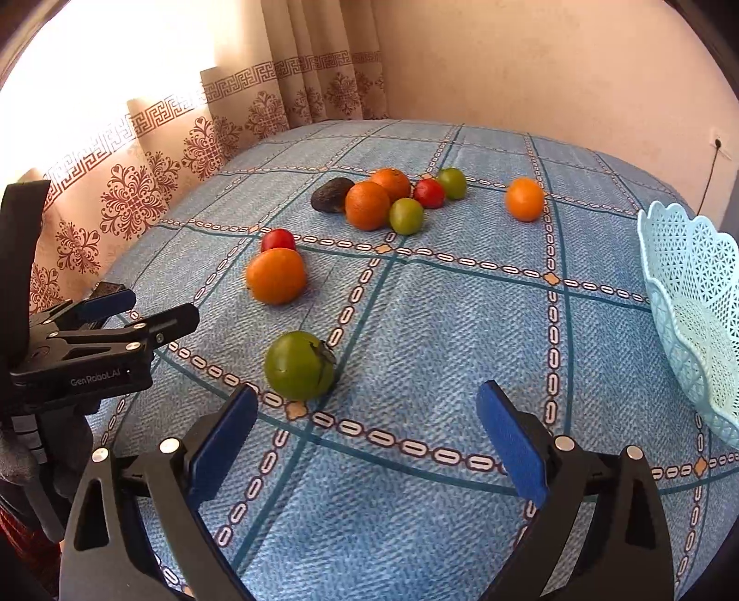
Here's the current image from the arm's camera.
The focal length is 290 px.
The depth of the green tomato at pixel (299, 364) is 4.9 inches.
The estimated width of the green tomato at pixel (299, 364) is 1.3 inches.
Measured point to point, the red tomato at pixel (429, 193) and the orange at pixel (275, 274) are 5.8 inches apart.
